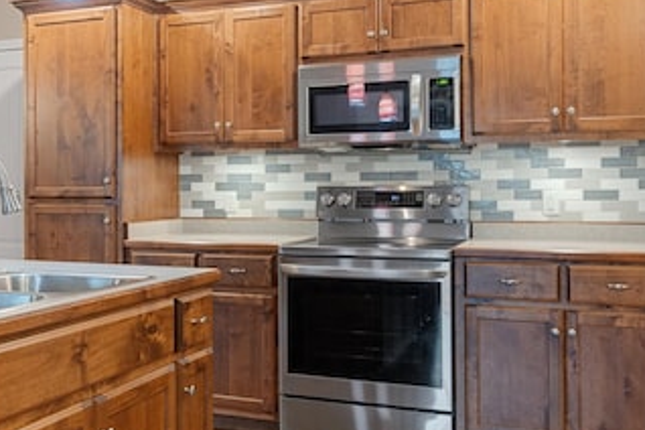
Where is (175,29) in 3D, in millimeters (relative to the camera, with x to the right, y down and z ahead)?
(-781, -987, 4199)

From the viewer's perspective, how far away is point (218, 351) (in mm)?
3838

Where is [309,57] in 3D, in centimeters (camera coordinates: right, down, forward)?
(-7, -77, 399)

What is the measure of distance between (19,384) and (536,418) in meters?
2.45

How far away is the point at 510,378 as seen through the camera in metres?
3.48

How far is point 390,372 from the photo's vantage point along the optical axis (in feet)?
11.8

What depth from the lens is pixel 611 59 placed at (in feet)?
12.0

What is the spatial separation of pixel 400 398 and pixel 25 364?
7.41 ft

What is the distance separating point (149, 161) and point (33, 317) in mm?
2683

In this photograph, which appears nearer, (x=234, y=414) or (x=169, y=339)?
(x=169, y=339)

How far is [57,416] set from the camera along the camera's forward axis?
65.9 inches

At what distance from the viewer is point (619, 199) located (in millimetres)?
3917

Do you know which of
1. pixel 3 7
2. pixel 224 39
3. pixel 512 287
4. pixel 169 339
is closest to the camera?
pixel 169 339

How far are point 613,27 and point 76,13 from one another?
2.50 metres

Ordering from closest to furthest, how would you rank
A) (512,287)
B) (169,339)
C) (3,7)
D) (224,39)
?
(169,339) → (512,287) → (224,39) → (3,7)

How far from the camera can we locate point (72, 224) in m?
4.03

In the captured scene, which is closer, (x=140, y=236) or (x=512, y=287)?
(x=512, y=287)

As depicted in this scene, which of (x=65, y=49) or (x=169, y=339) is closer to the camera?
(x=169, y=339)

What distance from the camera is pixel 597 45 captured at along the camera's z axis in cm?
366

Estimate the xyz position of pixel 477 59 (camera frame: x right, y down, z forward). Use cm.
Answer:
(69, -70, 379)

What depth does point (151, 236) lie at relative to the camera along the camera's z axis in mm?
4234

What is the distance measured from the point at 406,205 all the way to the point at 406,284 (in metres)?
0.64

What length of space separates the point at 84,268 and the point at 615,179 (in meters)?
2.53
